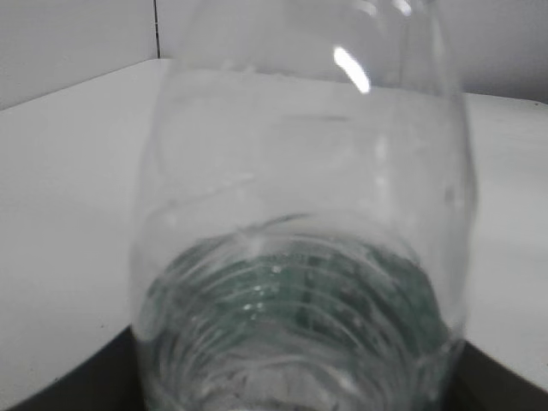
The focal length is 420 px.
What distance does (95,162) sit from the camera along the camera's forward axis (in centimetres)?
35.2

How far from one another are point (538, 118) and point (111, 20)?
0.561 meters

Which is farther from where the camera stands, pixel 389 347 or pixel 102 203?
pixel 102 203

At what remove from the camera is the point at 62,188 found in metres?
0.308

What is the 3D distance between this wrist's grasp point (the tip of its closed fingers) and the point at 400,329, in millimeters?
34

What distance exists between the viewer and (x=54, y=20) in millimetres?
489

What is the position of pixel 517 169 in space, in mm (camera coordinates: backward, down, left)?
(-390, -20, -223)

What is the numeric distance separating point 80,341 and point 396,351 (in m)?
0.148

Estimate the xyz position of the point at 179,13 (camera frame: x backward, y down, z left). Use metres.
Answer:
(-0.650, -0.273, 0.145)

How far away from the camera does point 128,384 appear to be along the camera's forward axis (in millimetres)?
75

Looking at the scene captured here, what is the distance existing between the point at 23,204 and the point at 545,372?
1.028 feet

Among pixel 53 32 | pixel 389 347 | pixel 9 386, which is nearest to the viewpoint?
pixel 389 347

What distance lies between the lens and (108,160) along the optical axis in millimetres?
357

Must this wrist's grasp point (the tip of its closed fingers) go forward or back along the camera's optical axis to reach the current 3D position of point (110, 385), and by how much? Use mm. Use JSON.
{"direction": "back", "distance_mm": 46}

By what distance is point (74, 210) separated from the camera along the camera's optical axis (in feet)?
0.932

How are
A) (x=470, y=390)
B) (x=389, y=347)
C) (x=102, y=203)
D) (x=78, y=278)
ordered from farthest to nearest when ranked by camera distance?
1. (x=102, y=203)
2. (x=78, y=278)
3. (x=389, y=347)
4. (x=470, y=390)

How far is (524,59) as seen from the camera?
1.832 ft

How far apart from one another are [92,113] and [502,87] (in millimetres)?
529

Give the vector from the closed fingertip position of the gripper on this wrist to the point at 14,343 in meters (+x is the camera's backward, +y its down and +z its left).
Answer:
(-0.064, 0.031, 0.115)

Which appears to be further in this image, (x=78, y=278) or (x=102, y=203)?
(x=102, y=203)

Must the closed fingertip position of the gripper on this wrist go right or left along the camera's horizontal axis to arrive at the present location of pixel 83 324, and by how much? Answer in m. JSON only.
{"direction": "left", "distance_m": 0.092}

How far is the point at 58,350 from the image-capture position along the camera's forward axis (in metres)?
0.184

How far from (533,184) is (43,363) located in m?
0.379

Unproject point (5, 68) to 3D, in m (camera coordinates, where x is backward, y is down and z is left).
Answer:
(-0.433, -0.125, 0.274)

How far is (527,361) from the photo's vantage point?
20.0cm

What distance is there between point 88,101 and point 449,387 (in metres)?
0.496

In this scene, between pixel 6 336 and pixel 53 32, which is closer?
pixel 6 336
